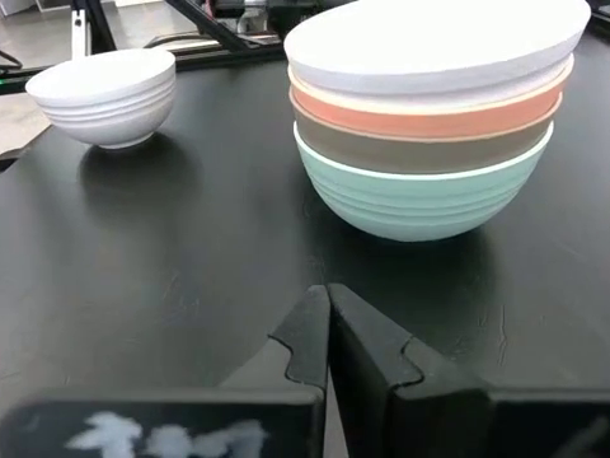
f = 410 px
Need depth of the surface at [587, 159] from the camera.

approximately 33.9 centimetres

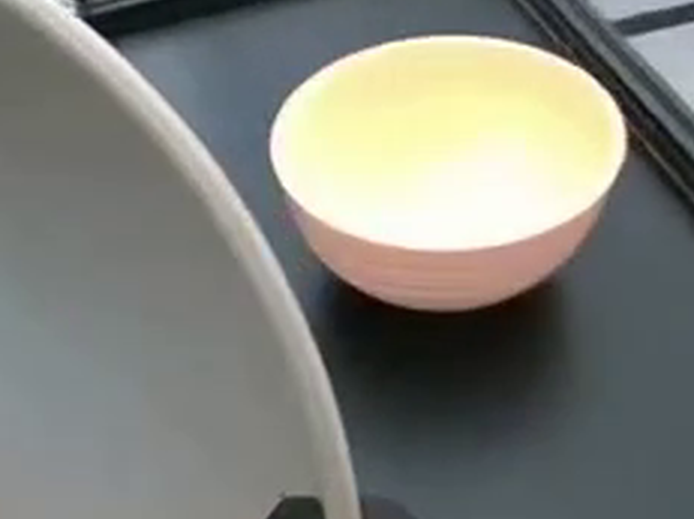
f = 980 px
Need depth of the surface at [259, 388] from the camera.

approximately 10.9 centimetres

